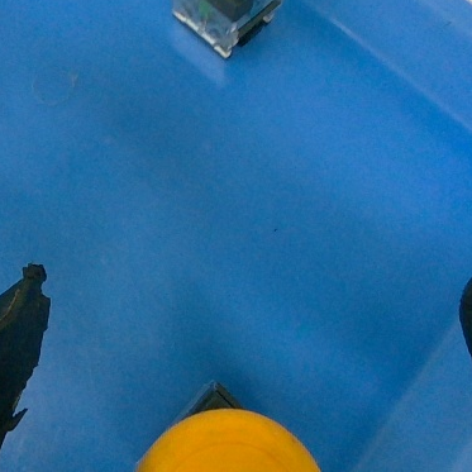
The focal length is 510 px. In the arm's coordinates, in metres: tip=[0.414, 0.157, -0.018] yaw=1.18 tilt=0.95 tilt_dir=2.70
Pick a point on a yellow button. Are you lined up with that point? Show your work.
Yellow button: at (225, 444)
Spot straight below the gripper: (220, 339)
Gap right in the picture ≈ -0.005 m
Gap up in the picture ≈ -0.027 m
Picture right, in the arm's axes = (cos(yaw), sin(yaw)) = (cos(1.18), sin(1.18)) = (0.381, 0.925)
Picture up, in the arm's axes = (-sin(yaw), cos(yaw)) = (-0.925, 0.381)
Move = gap right * picture right + gap up * picture up = -0.005 * (0.381, 0.925) + (-0.027) * (-0.925, 0.381) = (0.023, -0.015) m
Goal = tip + move = (0.414, 0.157) + (0.023, -0.015) = (0.437, 0.142) m
Length of the move = sqrt(0.023^2 + (-0.015)^2) = 0.027 m
Lined up (within 0.02 m)? 0.027 >= 0.02, so no
